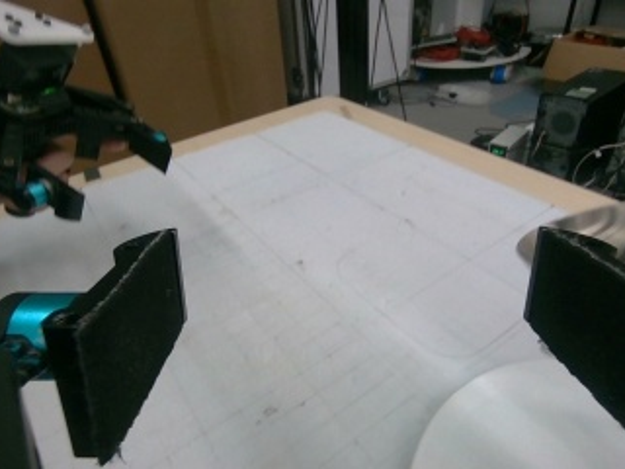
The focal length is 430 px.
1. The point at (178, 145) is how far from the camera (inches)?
approximately 26.6 inches
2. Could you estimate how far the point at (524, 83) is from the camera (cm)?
approximately 273.0 centimetres
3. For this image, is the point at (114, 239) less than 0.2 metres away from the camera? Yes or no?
no
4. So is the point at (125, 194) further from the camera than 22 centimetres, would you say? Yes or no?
yes
